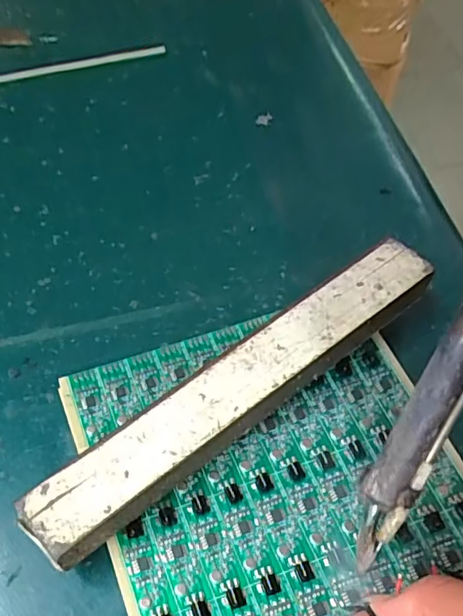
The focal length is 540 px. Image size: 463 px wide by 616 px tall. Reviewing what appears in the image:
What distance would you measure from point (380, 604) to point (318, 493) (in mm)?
50

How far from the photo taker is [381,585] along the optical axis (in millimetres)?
178

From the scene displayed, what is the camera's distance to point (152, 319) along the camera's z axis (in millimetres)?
263

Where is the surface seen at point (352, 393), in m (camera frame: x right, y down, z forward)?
(0.051, 0.038, 0.232)

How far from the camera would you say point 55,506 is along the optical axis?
17.2 cm

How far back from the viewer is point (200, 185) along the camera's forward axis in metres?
0.326

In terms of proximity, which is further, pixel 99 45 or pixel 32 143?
pixel 99 45

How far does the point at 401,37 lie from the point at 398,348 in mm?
1096

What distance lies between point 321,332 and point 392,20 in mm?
1110

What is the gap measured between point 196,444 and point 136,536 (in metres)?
0.042

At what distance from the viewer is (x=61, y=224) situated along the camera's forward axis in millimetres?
305

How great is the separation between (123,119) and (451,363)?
0.274 m

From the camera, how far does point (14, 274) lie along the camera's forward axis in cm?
28.1

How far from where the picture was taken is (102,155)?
1.118ft

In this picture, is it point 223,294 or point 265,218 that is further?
point 265,218

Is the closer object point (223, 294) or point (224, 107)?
point (223, 294)

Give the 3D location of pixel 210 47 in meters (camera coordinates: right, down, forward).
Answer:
(-0.016, -0.164, 0.416)

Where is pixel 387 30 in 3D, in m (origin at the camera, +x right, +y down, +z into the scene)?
(0.283, -0.487, 1.190)

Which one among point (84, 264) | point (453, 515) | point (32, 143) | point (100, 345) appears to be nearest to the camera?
point (453, 515)

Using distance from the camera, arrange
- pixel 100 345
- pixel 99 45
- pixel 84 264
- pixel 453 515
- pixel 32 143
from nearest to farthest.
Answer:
pixel 453 515 → pixel 100 345 → pixel 84 264 → pixel 32 143 → pixel 99 45

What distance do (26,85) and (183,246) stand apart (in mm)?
173

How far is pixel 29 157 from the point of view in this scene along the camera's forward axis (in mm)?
337

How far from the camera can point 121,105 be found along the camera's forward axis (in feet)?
1.237
